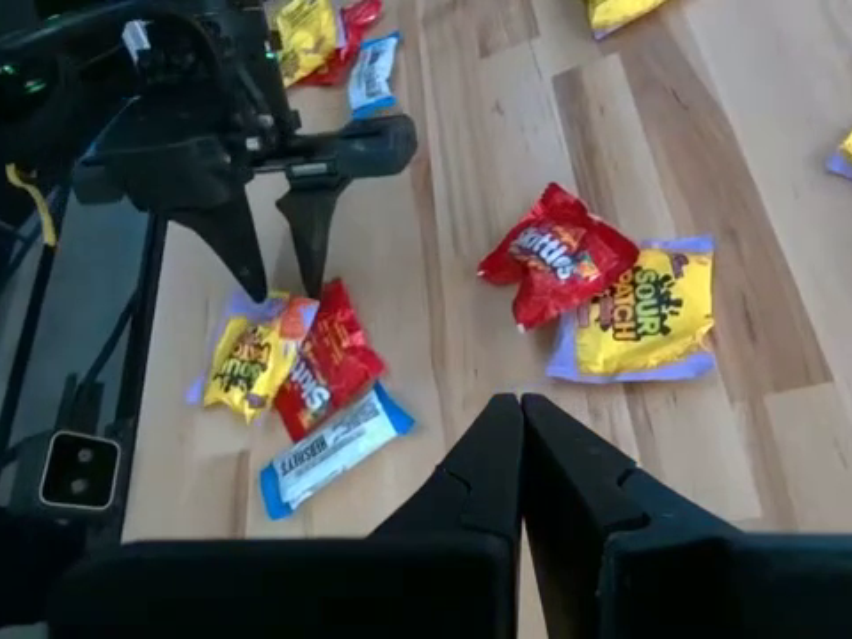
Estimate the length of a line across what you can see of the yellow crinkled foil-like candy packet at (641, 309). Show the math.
Actual size ≈ 6.5 cm
Opposite edges: (573, 310), (711, 308)
Size in pixels = sqrt((711 - 573)^2 + (310 - 308)^2) = 138 px
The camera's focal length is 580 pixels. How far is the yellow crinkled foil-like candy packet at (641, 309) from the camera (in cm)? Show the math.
Distance from the camera = focal length * actual size / size in pixels = 580 * 6.5 / 138 = 27.3 cm
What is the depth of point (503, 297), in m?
0.323
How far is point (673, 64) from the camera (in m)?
0.342
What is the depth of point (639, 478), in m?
0.072
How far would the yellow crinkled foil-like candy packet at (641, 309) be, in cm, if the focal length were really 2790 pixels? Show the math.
Distance from the camera = focal length * actual size / size in pixels = 2790 * 6.5 / 138 = 131.4 cm
